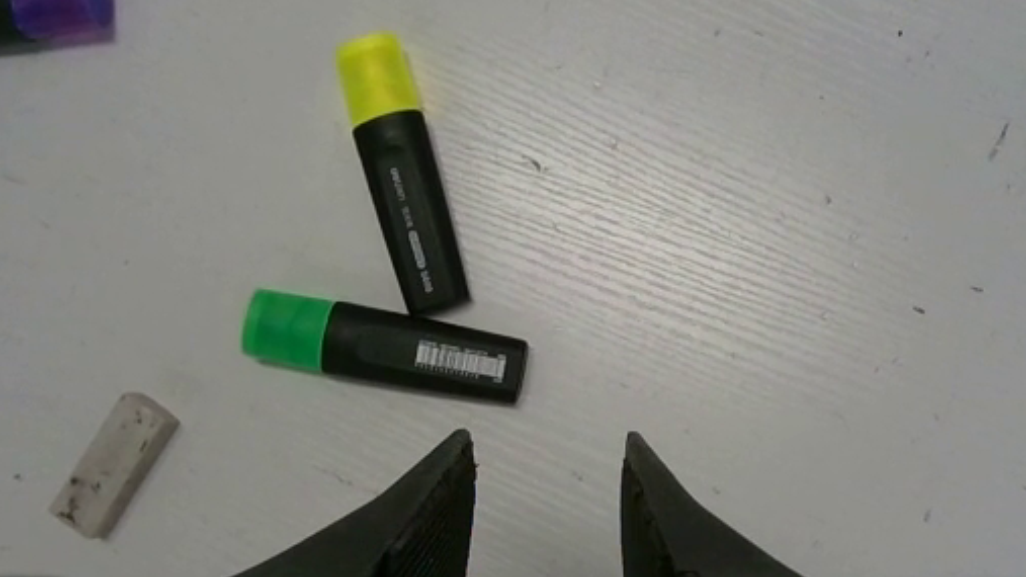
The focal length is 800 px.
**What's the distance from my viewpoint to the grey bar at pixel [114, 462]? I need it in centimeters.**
29.8 centimeters

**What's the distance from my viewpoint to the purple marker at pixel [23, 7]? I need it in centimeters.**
30.6 centimeters

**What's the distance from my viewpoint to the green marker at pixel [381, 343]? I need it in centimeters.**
28.9 centimeters

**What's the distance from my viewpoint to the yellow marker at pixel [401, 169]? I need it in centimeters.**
29.2 centimeters

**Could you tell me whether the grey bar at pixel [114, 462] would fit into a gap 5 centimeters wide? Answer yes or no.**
yes

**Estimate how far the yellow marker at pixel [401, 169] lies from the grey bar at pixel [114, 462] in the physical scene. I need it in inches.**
6.1 inches

